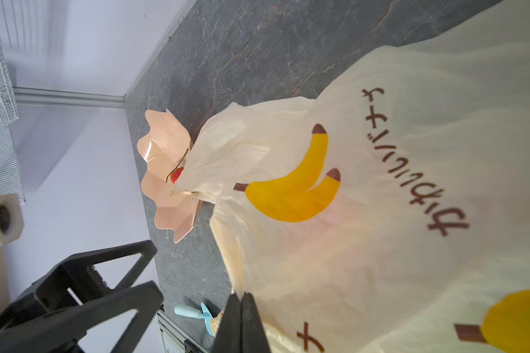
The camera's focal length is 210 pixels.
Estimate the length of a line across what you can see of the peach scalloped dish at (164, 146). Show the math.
Physical span ≈ 24.4 cm
Opposite edges: (158, 111), (178, 241)
Apparent span = √((178 − 158)² + (241 − 111)²) = 132 px
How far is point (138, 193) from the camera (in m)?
0.788
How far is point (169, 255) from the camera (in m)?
0.642
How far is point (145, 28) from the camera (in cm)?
47.0
